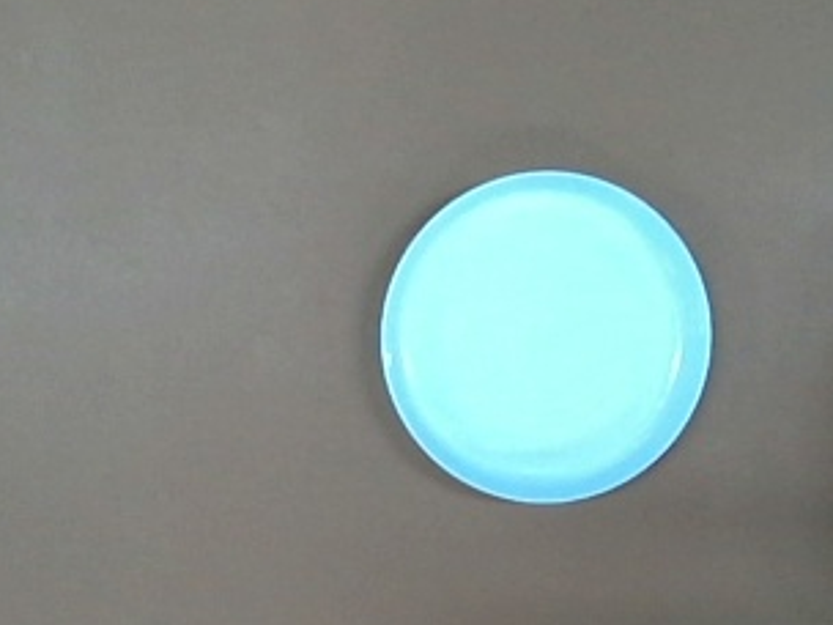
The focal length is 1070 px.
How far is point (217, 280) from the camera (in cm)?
61.0
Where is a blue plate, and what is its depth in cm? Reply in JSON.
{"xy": [549, 302], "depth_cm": 60.8}
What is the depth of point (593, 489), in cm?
60.8
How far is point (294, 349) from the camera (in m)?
0.614
